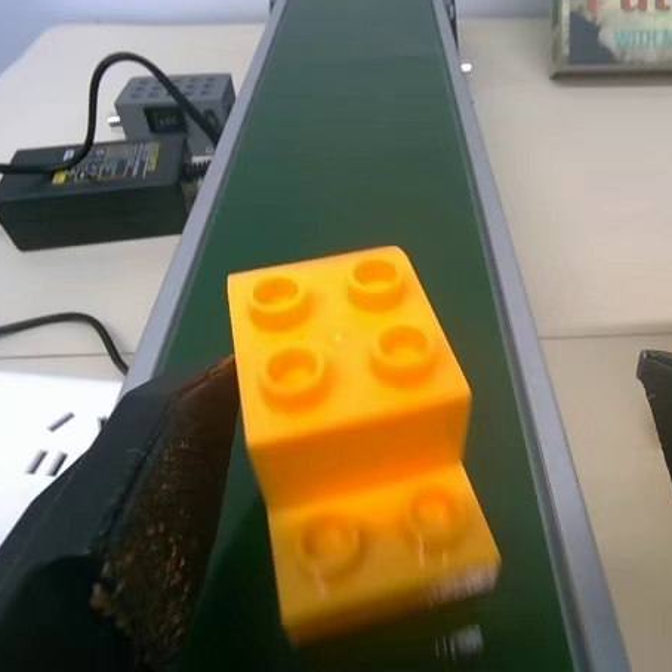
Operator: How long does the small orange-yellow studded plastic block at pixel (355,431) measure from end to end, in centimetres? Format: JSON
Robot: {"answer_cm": 5.9}
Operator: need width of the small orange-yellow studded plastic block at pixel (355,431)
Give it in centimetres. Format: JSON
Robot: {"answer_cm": 3.1}
